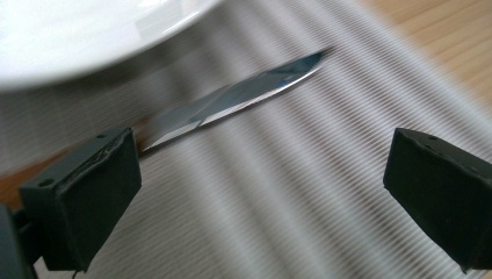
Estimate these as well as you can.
Give the true size of the blade along its longest axis. Answer: 108 millimeters, roughly.
